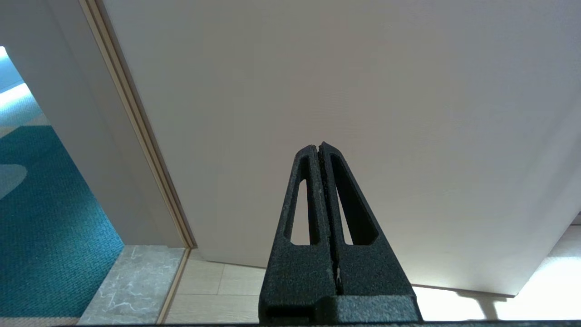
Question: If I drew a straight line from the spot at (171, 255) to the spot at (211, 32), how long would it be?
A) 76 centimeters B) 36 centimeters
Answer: A

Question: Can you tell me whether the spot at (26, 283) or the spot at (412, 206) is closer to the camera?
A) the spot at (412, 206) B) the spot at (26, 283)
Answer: A

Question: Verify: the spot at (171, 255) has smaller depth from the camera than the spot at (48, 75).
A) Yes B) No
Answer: B

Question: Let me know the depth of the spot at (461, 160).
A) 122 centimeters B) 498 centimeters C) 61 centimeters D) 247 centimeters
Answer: C

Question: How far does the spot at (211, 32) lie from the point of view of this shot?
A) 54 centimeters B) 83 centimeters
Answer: A

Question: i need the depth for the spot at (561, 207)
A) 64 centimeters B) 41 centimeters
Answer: A

